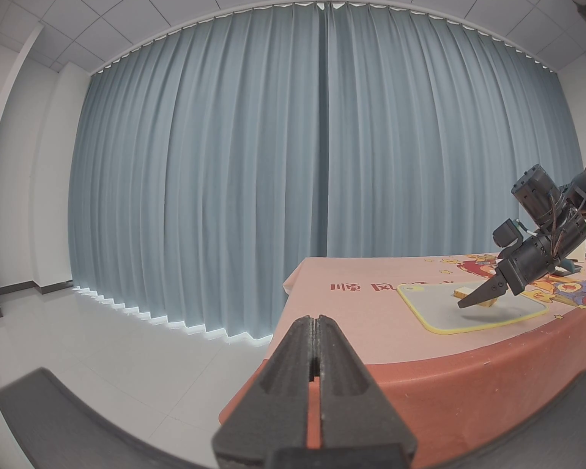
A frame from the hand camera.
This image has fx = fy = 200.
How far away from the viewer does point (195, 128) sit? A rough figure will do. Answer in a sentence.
Seen from the camera, point (195, 128) lies at a depth of 4 ft.

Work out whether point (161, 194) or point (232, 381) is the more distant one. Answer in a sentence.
Between point (161, 194) and point (232, 381), the greater distance from the camera belongs to point (161, 194).

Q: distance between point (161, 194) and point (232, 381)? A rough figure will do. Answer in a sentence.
A string stretched from point (161, 194) to point (232, 381) would measure 5 ft.

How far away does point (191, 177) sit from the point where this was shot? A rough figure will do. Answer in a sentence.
Seen from the camera, point (191, 177) lies at a depth of 4 ft.

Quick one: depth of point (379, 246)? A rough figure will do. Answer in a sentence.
From where the picture was taken, point (379, 246) is about 4 ft away.

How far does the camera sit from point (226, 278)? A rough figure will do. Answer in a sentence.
Point (226, 278) appears at a camera distance of 4 ft.

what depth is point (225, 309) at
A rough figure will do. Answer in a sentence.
The photo places point (225, 309) at a depth of 5 ft.

